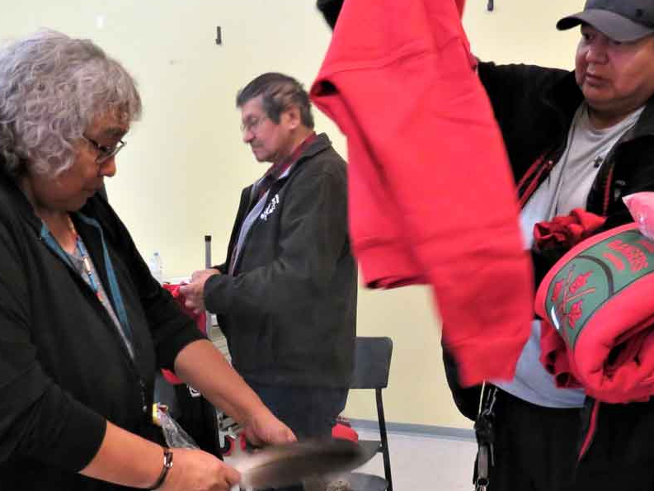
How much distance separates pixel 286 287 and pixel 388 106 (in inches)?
51.1

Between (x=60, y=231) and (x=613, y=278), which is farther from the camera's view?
(x=60, y=231)

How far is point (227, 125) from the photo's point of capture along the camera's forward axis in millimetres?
4070

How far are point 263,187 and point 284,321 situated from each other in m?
0.42

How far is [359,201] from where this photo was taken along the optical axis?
808mm

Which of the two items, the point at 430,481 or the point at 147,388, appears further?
the point at 430,481

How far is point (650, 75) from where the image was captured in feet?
3.75

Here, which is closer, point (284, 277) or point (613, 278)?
point (613, 278)

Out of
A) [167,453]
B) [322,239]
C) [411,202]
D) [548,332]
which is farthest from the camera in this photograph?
[322,239]

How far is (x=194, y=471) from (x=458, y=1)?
832 millimetres

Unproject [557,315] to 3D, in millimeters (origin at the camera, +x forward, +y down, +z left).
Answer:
(851, 87, -284)

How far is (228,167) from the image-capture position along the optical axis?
4.09 meters

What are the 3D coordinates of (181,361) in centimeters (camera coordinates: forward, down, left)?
(149, 24, 30)

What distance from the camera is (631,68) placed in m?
1.13

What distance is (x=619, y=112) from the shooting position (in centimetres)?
119

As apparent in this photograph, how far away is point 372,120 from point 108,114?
563mm

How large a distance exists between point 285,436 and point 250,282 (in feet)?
2.07

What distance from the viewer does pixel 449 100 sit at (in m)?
0.80

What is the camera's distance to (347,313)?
2.19 metres

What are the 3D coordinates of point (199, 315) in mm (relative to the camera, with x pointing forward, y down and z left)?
(2679, 260, 469)

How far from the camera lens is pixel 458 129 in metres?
0.78

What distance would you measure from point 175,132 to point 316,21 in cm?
112

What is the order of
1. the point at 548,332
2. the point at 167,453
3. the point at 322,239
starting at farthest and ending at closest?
the point at 322,239
the point at 167,453
the point at 548,332
